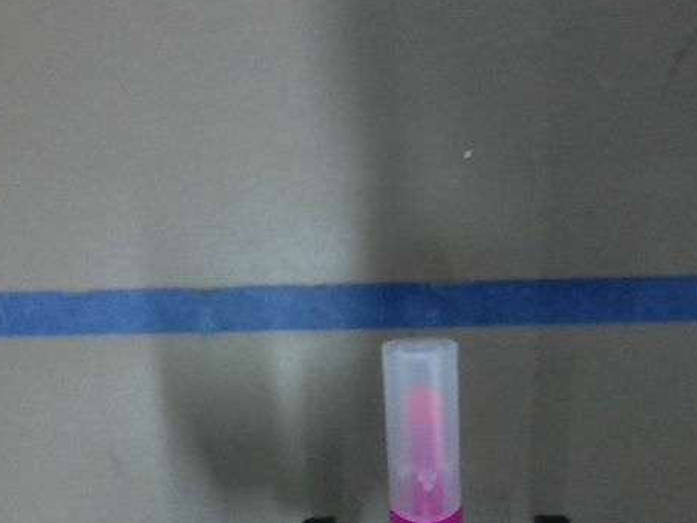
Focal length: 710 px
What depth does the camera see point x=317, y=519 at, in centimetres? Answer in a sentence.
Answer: From where the picture was taken, point x=317, y=519 is about 15.9 centimetres away.
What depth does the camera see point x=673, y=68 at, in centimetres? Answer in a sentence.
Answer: From where the picture was taken, point x=673, y=68 is about 14.5 centimetres away.
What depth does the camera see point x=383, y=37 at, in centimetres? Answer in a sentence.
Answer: From where the picture was taken, point x=383, y=37 is about 14.8 centimetres away.
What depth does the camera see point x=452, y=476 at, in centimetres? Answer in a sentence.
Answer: From where the picture was taken, point x=452, y=476 is about 14.9 centimetres away.
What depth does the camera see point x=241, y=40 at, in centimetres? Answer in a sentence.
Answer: From where the picture was taken, point x=241, y=40 is about 15.0 centimetres away.
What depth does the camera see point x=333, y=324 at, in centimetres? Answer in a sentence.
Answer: From where the picture was taken, point x=333, y=324 is about 15.5 centimetres away.
